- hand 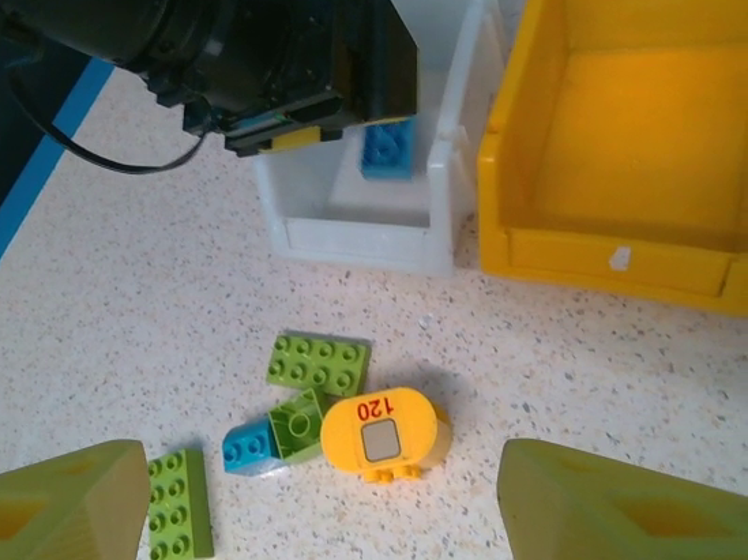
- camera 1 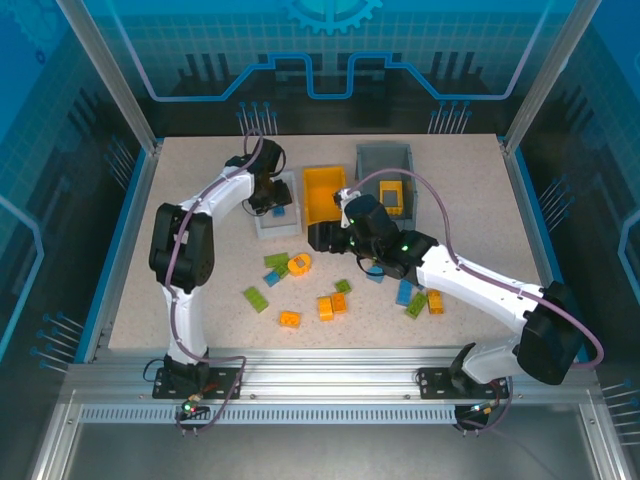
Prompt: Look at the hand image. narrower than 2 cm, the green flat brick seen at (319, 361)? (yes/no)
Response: no

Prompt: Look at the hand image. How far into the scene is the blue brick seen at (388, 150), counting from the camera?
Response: 35.4 cm

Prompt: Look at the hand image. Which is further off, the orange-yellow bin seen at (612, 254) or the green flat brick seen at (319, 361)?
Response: the green flat brick

